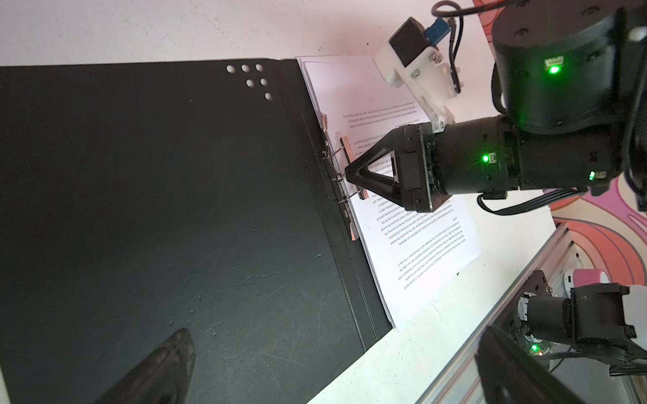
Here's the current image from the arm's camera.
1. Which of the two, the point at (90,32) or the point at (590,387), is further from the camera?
point at (590,387)
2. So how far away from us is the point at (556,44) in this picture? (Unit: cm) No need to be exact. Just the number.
14
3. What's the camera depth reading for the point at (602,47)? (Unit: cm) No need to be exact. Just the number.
13
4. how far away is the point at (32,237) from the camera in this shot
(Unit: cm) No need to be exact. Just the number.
19
